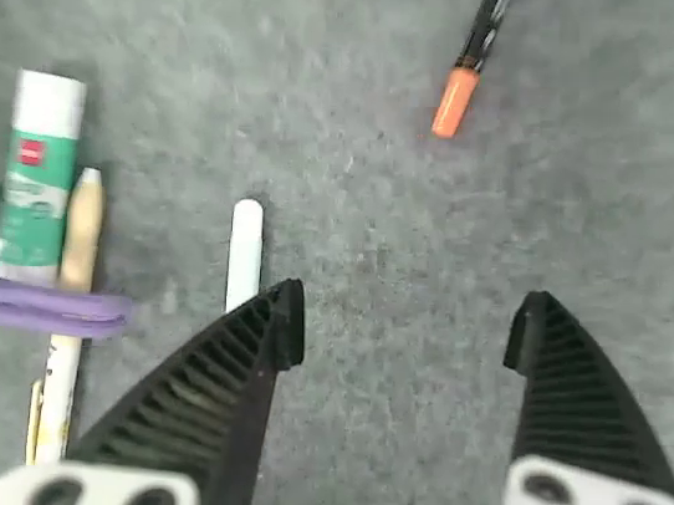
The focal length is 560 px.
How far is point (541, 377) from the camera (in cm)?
9.8
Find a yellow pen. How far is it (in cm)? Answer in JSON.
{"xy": [51, 393], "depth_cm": 21.5}
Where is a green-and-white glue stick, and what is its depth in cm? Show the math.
Location: (49, 101)
Edge pixels: (23, 281), (53, 76)
Span in the image = sqrt((53 - 23)^2 + (281 - 76)^2) = 207 px
True span ≈ 7.4 cm
Distance = focal length * true span / span in the image = 560 * 7.4 / 207 = 20.0 cm
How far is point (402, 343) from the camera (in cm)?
23.2
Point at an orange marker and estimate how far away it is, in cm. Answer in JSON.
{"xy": [442, 128], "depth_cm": 22.2}
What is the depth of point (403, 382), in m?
0.234
